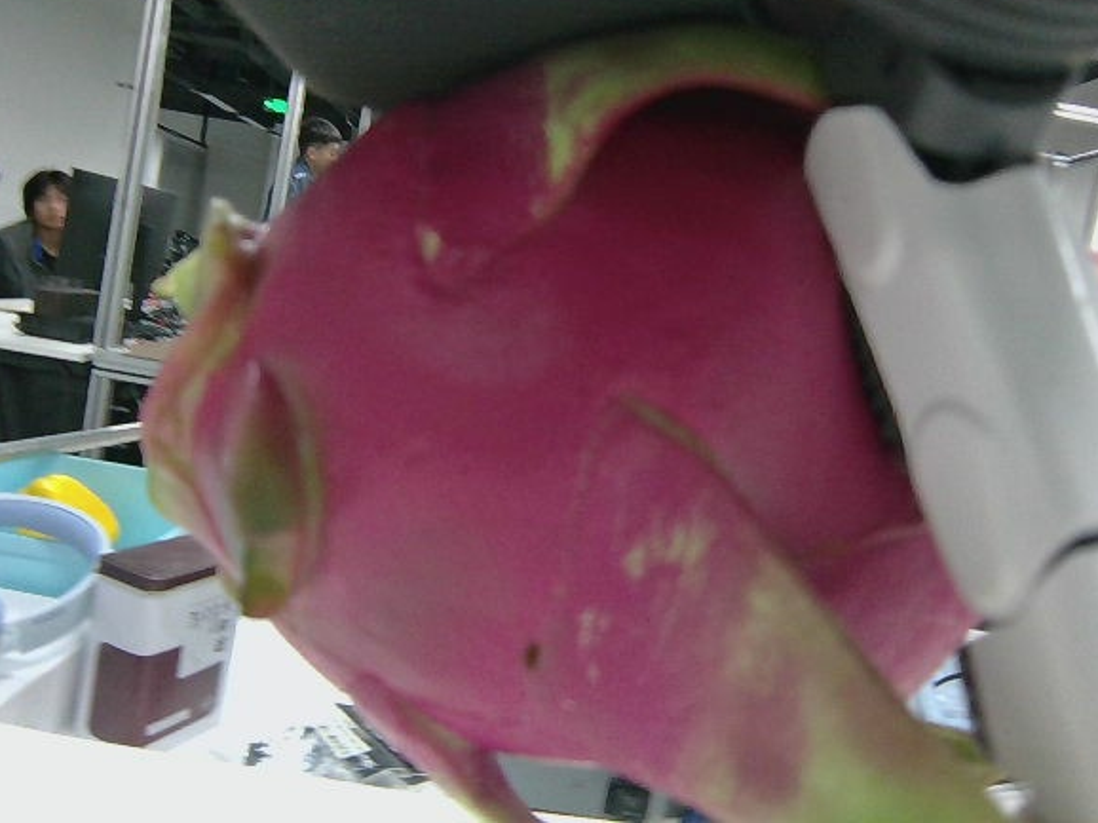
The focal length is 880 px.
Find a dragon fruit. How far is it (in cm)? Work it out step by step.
Pixel: (513, 422)
Edges: (430, 102), (627, 777)
Size in the image = sqrt((627 - 430)**2 + (777 - 102)**2) = 703 px
True size ~ 7.4 cm
Depth = focal length * true size / size in the image = 880 * 7.4 / 703 = 9.3 cm
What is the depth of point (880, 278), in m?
0.08
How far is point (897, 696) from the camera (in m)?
0.08
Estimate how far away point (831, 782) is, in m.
0.08
